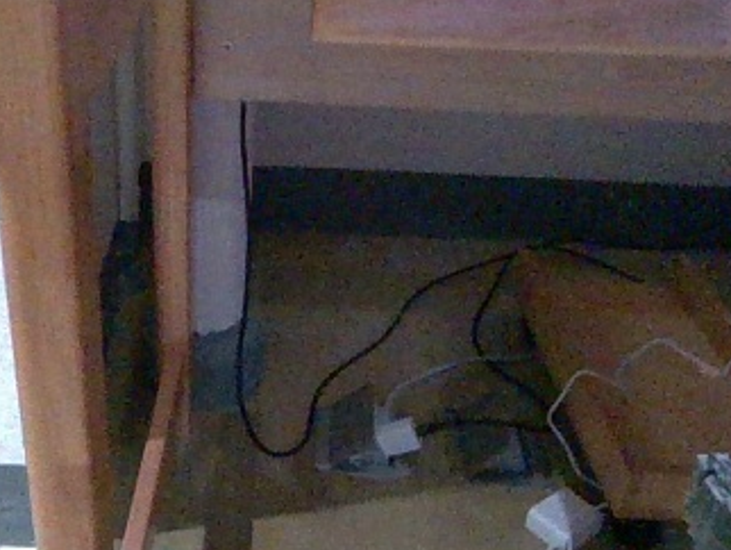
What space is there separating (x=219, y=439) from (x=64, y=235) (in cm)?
74.5

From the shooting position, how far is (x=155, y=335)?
95.8cm

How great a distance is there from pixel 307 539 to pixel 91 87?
2.225 ft

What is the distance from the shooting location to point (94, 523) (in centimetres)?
48.5

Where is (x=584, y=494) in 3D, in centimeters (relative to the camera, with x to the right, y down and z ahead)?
(24.4, 24.7, 105.5)

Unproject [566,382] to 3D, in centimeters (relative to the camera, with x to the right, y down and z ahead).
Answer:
(22.4, 12.2, 106.2)

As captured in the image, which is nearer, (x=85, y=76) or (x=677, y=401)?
(x=85, y=76)

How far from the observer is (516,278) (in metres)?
1.29

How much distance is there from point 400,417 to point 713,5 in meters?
0.83

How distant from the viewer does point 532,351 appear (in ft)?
4.22

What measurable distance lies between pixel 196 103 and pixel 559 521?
57.0 centimetres

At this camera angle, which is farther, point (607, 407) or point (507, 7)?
point (607, 407)

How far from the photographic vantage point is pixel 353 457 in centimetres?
105.0

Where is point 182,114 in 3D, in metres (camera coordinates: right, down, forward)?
(-0.166, -0.145, 0.808)

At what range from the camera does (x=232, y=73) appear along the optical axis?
84.1cm

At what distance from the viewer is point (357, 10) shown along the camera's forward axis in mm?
372

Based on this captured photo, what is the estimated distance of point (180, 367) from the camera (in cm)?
92.9

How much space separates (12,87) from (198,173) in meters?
0.56

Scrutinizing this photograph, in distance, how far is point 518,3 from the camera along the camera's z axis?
35.3 centimetres

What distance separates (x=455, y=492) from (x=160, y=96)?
22.43 inches
